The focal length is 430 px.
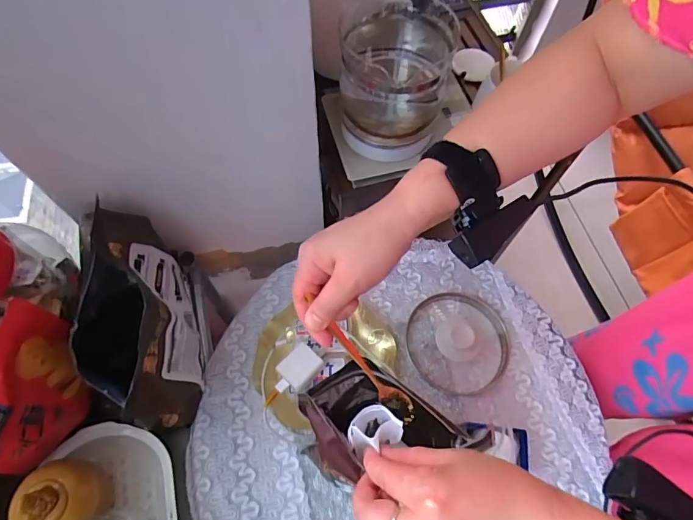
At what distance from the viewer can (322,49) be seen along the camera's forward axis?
792 mm

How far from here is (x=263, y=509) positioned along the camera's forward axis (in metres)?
0.553

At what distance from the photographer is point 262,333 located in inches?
25.28

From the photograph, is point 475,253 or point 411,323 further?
point 411,323

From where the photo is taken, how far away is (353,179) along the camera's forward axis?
2.137ft

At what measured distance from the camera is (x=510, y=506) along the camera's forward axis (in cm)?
26.2

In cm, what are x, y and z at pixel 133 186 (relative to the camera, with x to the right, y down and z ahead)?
(-29.4, -10.1, 59.1)

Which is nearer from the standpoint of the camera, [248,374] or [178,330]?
[178,330]

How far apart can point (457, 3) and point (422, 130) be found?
0.410 metres

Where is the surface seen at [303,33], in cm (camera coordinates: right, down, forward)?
(-4.4, -23.5, 44.7)

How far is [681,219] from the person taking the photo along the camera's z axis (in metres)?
0.895

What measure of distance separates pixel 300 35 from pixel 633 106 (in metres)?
0.316

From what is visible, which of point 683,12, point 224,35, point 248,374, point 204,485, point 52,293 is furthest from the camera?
point 248,374

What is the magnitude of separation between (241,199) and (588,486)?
62.9 cm

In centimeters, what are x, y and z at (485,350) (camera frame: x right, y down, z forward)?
(21.1, 13.6, 65.0)

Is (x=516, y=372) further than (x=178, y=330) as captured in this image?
Yes

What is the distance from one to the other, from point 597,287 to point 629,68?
1099mm

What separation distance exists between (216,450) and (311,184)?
0.411 meters

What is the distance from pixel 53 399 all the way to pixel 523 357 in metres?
0.623

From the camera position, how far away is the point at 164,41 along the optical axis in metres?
0.439

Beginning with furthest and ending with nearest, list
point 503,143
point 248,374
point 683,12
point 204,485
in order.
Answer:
point 248,374 > point 204,485 > point 503,143 > point 683,12

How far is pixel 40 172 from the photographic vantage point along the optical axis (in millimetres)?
528

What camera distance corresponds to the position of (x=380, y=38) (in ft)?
2.050
